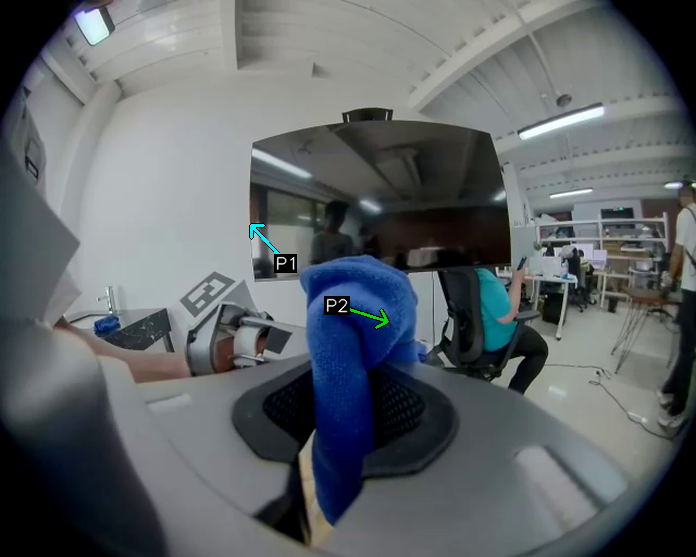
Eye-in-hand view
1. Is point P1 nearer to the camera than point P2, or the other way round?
Point P2
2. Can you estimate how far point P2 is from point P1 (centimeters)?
78.2 cm
